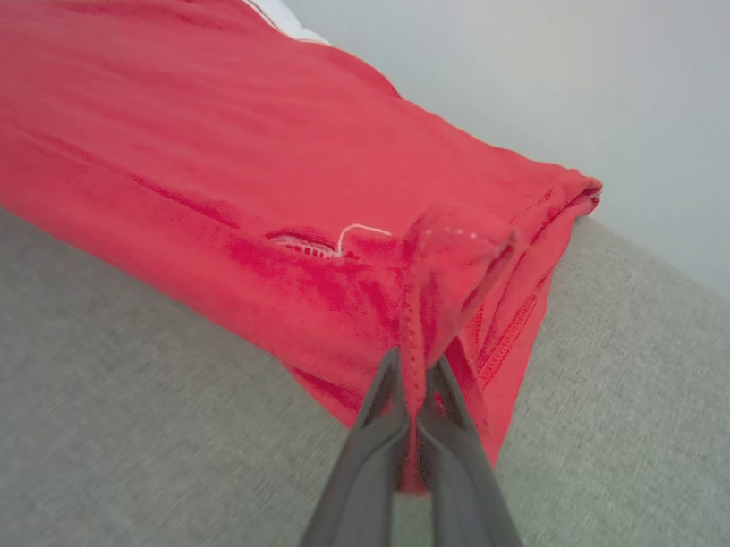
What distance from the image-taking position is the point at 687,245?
1.327ft

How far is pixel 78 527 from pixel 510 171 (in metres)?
0.265

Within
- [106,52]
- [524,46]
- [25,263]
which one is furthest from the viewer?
[524,46]

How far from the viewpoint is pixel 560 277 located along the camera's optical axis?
0.706 ft

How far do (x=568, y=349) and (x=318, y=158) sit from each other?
0.155 meters

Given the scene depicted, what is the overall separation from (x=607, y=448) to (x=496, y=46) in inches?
15.78

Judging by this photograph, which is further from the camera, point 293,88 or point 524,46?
point 524,46

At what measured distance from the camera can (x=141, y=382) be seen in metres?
0.151

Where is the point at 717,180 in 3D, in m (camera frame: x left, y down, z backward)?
(-0.314, -0.084, -0.359)

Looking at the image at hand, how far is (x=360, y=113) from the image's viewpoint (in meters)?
0.281

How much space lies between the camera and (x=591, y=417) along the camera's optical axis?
0.531 feet

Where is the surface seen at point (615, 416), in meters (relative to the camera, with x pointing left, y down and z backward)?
(-0.099, 0.057, -0.164)

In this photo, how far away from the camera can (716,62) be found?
1.044ft

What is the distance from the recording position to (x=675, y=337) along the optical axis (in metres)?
0.202

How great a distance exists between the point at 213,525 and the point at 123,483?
2.9 cm

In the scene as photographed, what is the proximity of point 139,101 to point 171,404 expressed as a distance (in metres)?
0.173

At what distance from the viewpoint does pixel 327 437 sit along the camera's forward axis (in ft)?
0.474

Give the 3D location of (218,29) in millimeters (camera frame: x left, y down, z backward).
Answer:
(109, -183, -340)

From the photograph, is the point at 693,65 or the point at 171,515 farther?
the point at 693,65

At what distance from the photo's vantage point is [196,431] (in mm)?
142

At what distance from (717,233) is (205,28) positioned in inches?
18.77

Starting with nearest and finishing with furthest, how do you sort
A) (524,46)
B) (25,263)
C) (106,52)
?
(25,263) < (106,52) < (524,46)
